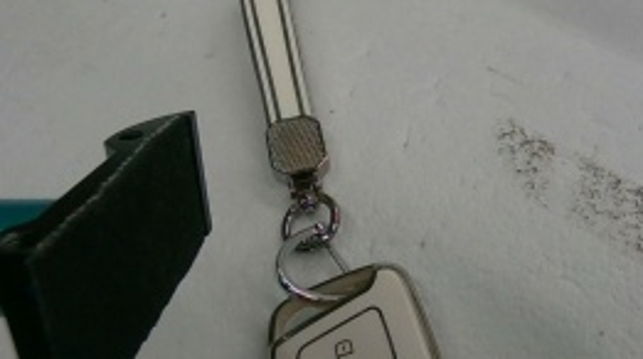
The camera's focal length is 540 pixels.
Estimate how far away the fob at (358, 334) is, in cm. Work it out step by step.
True size ~ 3.4 cm
Edge pixels: (272, 334), (429, 334)
Apparent size = 429 - 272 = 157 px
Distance from the camera = focal length * true size / apparent size = 540 * 3.4 / 157 = 11.7 cm
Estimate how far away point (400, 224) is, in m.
0.146
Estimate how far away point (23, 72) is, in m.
0.185
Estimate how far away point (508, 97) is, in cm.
17.5
